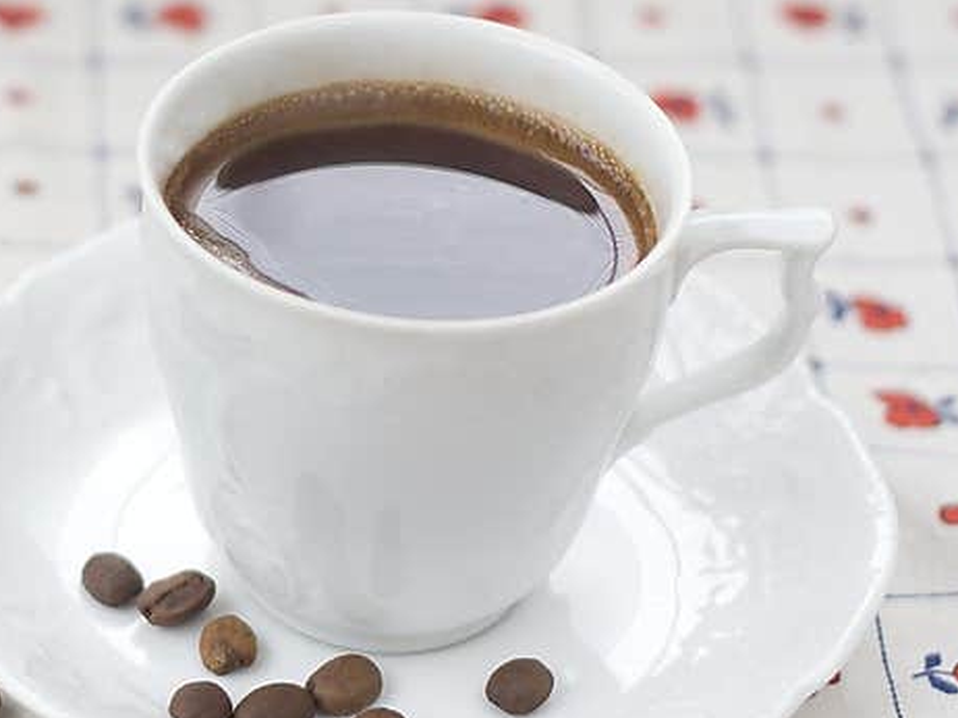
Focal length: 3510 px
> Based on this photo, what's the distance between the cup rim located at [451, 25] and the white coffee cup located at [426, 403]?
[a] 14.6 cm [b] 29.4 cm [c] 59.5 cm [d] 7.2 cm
[d] 7.2 cm
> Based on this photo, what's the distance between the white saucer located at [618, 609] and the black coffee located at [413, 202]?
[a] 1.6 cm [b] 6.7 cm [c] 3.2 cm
[b] 6.7 cm
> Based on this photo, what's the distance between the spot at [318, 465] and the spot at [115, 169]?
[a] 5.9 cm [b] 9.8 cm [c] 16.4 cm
[c] 16.4 cm
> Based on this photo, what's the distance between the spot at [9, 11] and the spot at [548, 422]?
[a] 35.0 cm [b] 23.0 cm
[b] 23.0 cm
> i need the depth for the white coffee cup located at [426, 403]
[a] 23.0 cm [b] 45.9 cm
[b] 45.9 cm
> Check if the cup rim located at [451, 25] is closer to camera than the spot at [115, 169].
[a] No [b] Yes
[b] Yes
